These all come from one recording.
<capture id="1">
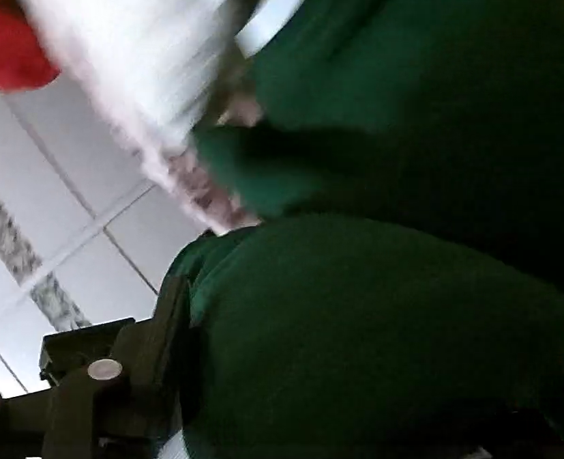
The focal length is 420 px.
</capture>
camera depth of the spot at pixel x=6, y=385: 4.2 feet.
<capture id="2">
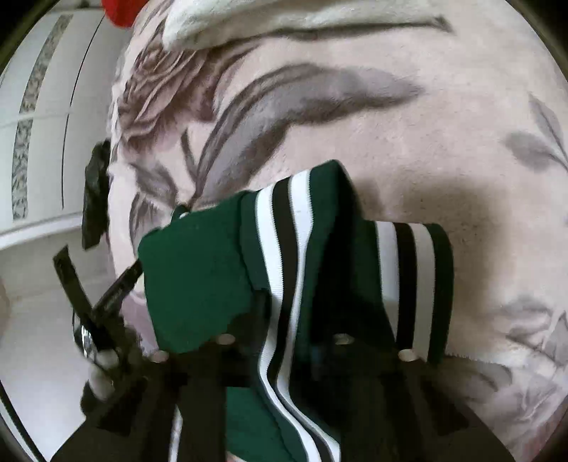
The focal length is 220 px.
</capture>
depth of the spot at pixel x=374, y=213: 0.6 feet.
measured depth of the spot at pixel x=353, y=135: 0.6 feet.
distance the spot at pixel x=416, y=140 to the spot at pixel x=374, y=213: 0.3 feet.
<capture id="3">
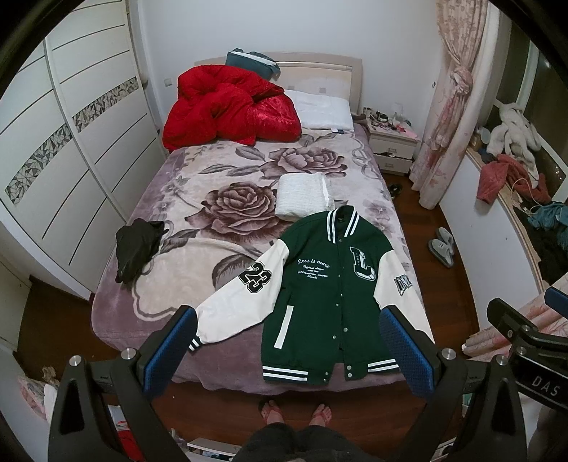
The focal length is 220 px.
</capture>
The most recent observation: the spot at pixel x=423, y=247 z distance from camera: 4.4 feet.
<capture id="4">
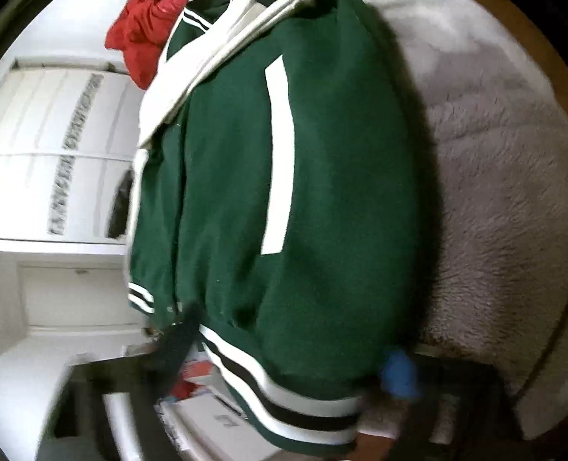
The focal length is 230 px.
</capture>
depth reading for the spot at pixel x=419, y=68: 0.3 feet.
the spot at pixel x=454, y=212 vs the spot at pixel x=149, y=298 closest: The spot at pixel x=454, y=212.
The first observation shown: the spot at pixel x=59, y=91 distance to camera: 4.8 feet.
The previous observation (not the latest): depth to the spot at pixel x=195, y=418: 2.4 feet.
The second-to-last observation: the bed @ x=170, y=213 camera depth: 3.2 feet.
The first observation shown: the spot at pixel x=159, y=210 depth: 4.9 feet.
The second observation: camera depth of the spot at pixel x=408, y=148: 0.5 feet.
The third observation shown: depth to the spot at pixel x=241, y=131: 4.2 feet.
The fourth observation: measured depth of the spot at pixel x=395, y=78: 0.3 feet.
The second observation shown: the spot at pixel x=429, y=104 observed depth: 0.5 feet.
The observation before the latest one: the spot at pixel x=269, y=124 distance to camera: 4.1 feet.
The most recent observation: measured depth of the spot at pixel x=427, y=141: 0.3 feet.
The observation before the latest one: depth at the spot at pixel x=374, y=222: 3.1 feet.
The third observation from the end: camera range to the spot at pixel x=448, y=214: 0.5 feet.
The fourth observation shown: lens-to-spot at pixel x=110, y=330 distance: 6.9 feet.
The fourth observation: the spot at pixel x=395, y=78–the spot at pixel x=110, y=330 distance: 10.8 feet.
